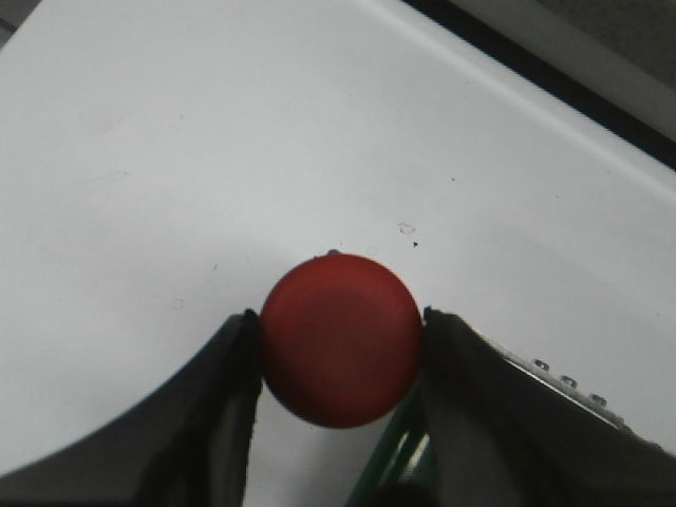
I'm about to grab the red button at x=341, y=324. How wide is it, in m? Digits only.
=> 0.036
